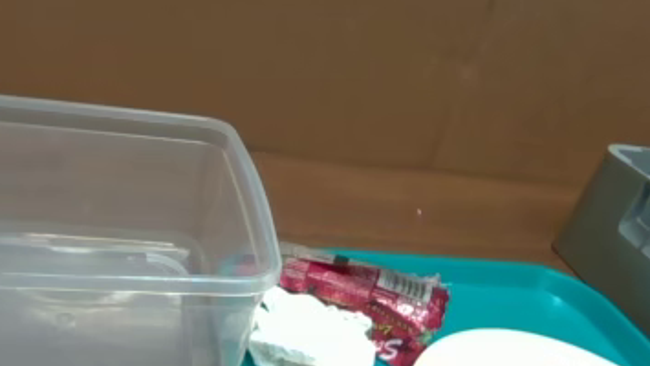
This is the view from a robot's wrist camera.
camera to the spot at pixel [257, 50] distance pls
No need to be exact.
23 in
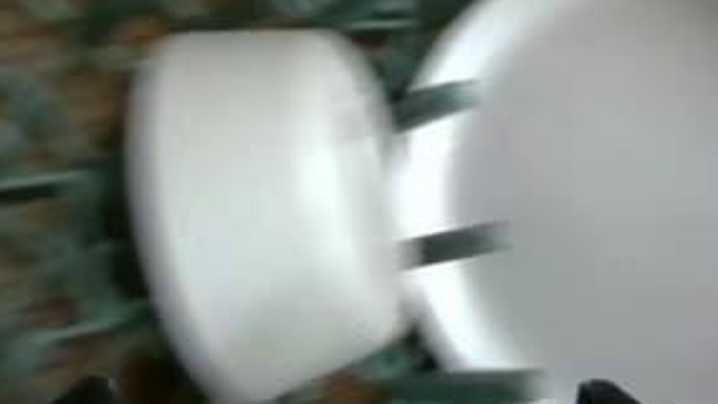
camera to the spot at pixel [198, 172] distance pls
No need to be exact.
8 in
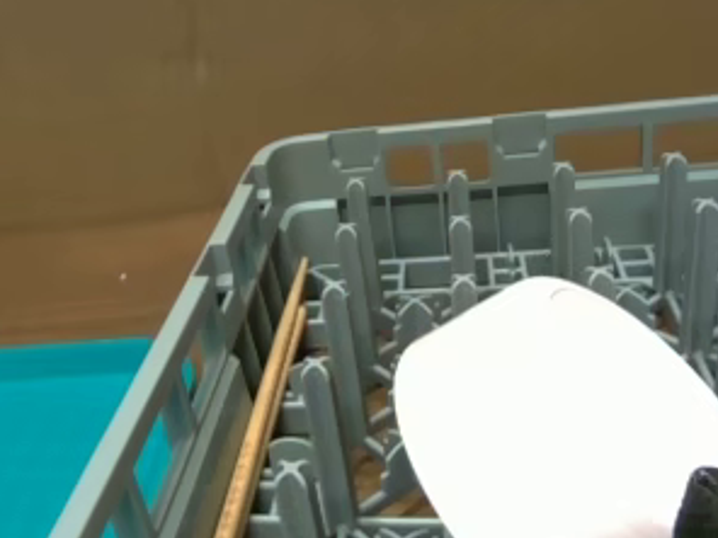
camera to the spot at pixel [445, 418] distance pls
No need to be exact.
9 in
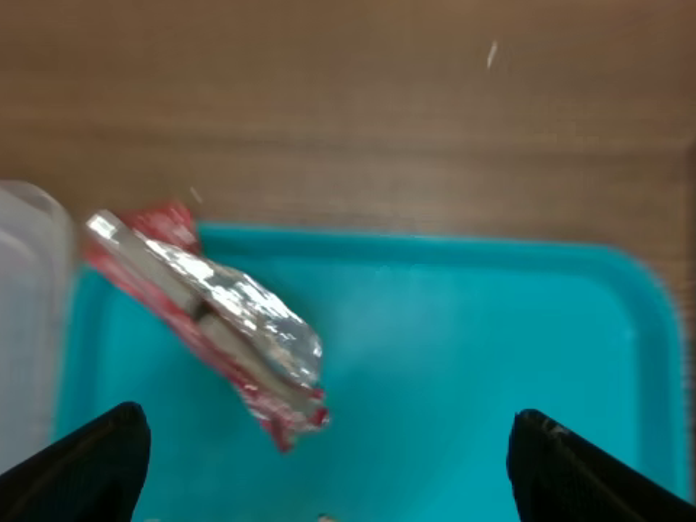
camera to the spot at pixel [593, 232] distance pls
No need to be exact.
10 in
